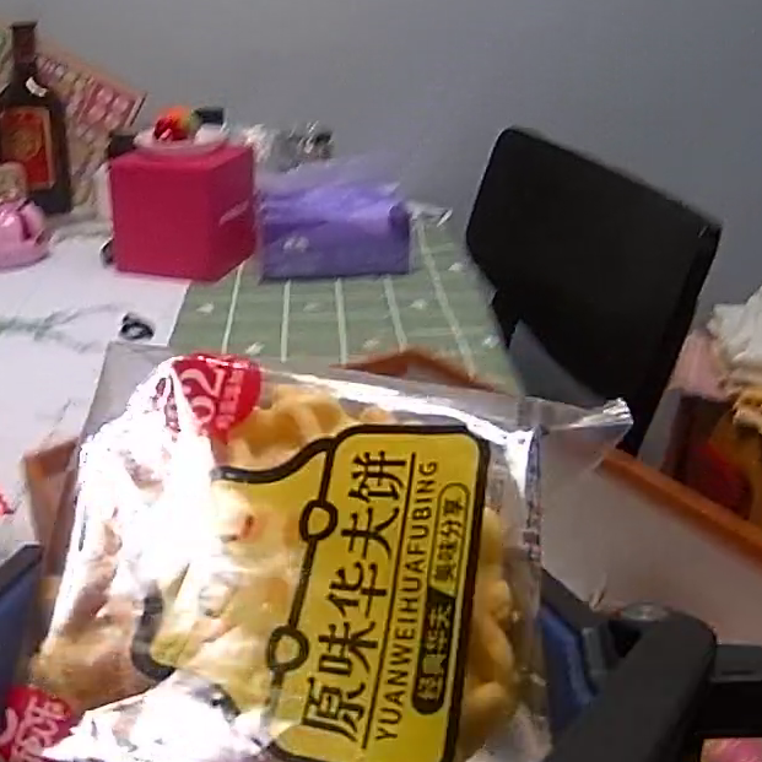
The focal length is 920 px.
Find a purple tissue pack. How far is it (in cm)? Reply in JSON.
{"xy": [320, 231], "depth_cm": 88.6}
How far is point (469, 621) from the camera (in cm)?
11.3
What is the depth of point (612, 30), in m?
1.088
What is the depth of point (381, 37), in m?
1.108
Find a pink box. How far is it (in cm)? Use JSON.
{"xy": [183, 207], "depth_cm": 88.6}
